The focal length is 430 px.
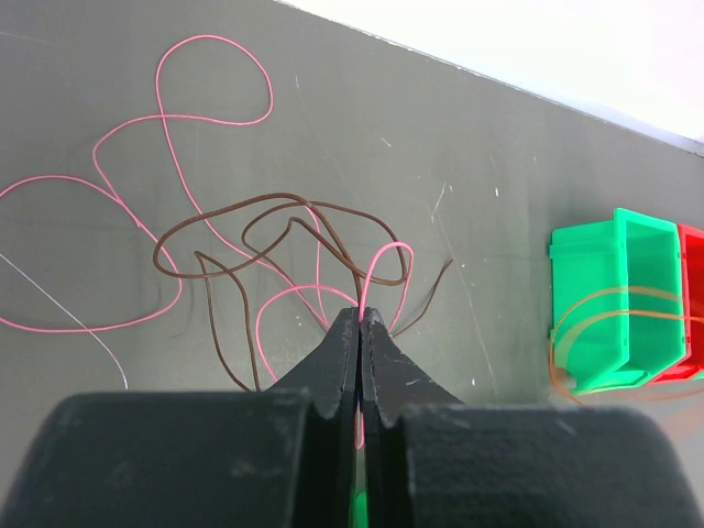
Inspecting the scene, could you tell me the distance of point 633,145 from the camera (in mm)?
583

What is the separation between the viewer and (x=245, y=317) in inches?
11.44

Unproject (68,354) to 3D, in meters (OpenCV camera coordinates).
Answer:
(-0.162, 0.050, 0.238)

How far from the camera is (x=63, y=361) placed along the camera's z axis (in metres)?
0.236

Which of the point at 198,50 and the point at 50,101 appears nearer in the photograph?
the point at 50,101

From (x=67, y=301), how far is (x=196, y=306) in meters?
0.070

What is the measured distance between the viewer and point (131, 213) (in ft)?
0.853

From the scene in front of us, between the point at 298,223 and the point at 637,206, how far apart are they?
49.8cm

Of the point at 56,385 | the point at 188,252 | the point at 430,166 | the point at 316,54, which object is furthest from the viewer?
the point at 430,166

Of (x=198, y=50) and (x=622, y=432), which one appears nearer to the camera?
(x=622, y=432)

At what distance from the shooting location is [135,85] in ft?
0.877

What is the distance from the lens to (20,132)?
235mm

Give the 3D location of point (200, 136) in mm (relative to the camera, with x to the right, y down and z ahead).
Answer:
(-105, -85, 285)

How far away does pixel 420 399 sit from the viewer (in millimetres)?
34

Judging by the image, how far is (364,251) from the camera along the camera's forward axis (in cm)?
34.3

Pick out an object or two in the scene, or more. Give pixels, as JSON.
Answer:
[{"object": "thin white wire", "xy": [75, 319]}, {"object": "brown cable", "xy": [276, 220]}, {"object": "pink cable", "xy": [210, 116]}]

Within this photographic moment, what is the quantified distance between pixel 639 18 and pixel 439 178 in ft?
0.813

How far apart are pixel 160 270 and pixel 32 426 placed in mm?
105
